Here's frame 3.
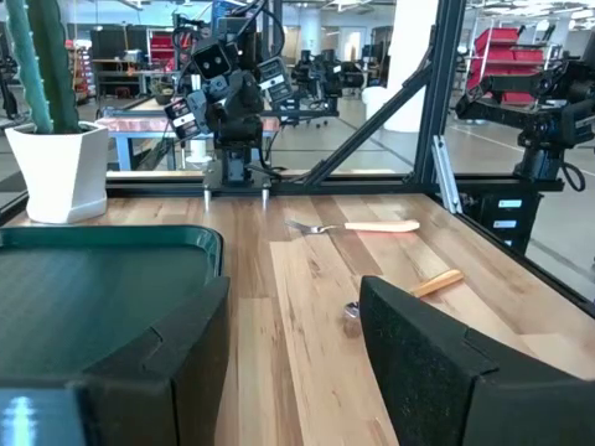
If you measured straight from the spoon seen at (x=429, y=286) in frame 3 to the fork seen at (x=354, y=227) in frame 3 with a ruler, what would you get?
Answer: 19.0 cm
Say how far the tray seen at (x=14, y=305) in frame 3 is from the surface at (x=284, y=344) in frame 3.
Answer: 28.8 cm
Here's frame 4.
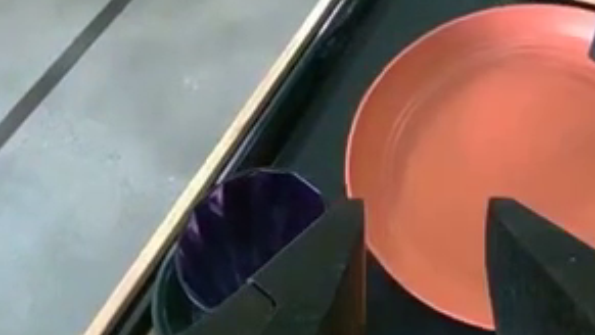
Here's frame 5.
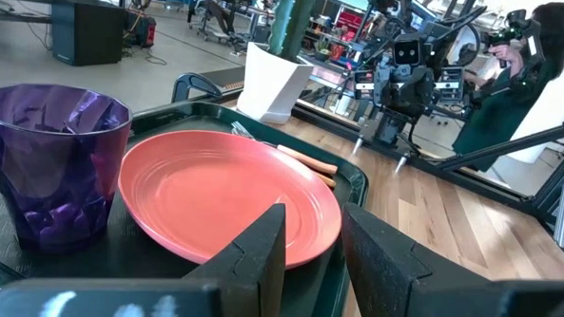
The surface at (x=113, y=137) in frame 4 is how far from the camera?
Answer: 180.7 cm
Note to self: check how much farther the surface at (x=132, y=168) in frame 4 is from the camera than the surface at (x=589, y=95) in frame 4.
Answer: 125.8 cm
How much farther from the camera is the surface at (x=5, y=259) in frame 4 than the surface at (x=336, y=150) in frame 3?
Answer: 92.9 cm
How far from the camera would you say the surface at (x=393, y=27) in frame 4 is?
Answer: 58.2 cm
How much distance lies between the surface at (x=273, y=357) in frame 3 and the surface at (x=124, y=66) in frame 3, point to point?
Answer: 465.6 cm
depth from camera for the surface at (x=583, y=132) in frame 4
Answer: 46.5 cm
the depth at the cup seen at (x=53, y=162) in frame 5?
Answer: 20.2 cm
